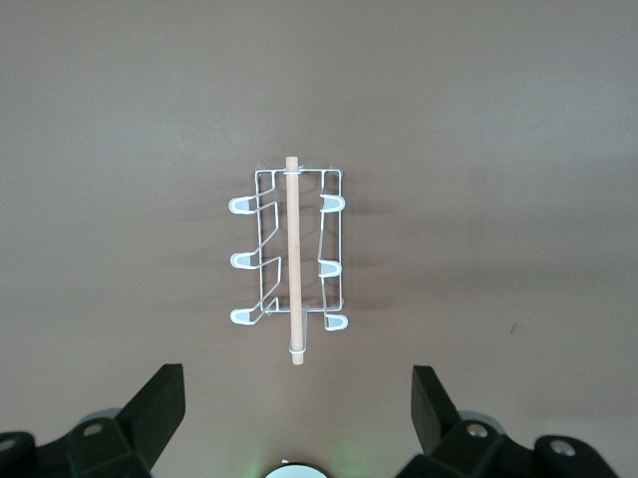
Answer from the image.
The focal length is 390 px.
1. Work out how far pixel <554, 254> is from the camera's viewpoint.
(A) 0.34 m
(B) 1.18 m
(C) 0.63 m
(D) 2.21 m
(C)
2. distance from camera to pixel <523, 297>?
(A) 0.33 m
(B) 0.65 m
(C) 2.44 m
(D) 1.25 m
(B)
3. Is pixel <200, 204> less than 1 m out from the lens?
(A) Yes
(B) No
(A)
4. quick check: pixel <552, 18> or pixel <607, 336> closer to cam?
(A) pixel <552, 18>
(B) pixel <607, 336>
(A)
